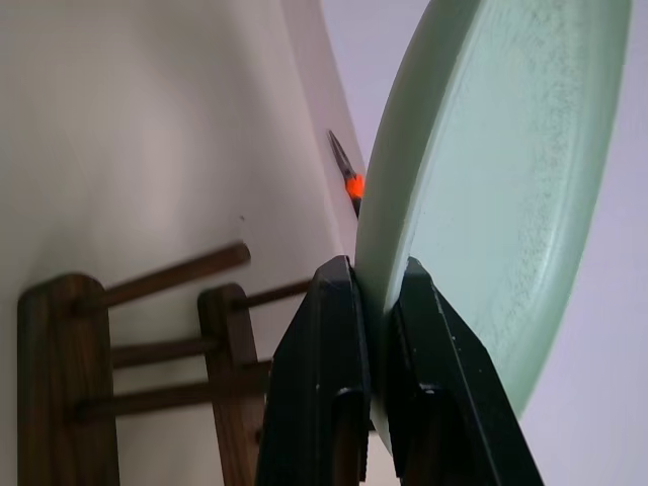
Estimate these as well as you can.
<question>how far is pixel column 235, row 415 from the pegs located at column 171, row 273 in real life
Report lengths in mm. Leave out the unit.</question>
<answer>110</answer>
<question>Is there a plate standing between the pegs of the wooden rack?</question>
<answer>No, none is visible there.</answer>
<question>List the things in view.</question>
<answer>Pale green plate, wooden rack with pegs, pointed tool with an orange part, black gripper fingers</answer>
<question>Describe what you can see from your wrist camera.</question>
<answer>My dark gripper fingers are pinching the rim of a pale green plate, which fills much of the right side of the view. On the left is a dark wooden rack with round pegs on a pale surface. A pointed tool with an orange part lies further back, near the edge of that surface.</answer>
